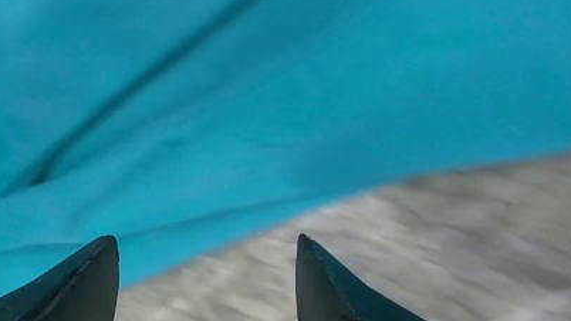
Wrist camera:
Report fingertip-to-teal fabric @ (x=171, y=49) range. 11.5 centimetres
